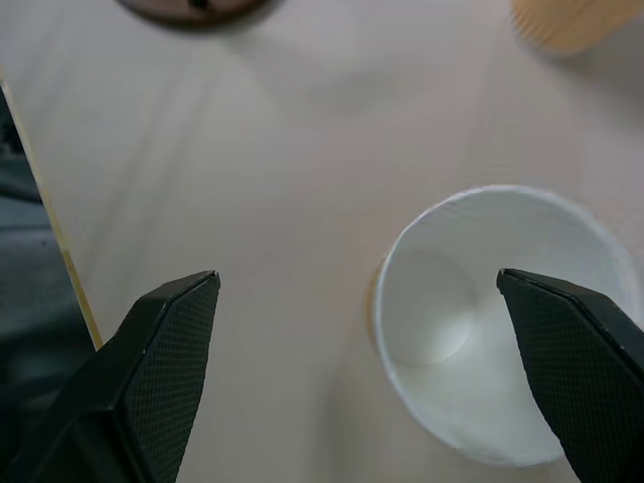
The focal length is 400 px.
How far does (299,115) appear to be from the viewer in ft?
0.668

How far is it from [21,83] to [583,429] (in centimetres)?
25.5

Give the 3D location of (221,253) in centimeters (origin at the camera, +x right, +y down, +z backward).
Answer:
(-4.6, 0.6, -19.2)

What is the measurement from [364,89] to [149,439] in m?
0.192

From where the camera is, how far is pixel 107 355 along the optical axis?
63mm

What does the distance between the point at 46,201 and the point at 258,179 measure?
0.334 feet

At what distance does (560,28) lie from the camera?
0.616 feet

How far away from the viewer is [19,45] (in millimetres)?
194

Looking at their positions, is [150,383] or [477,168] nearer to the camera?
[150,383]

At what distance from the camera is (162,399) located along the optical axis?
0.066 m

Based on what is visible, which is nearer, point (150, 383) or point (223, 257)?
point (150, 383)

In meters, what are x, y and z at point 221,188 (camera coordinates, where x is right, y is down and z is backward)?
(-0.047, -0.026, -0.196)

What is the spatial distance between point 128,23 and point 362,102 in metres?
0.126

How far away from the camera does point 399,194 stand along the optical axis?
0.661 feet

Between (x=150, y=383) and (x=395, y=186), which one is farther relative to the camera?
(x=395, y=186)

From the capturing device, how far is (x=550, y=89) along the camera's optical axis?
0.219 metres

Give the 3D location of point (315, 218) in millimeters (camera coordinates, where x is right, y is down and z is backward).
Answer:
(-1, -11, -198)

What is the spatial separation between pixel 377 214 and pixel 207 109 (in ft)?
0.331

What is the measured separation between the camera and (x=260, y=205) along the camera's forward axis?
0.196m

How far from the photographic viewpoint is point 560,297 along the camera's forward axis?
3.04 inches

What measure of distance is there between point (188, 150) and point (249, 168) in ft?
0.102
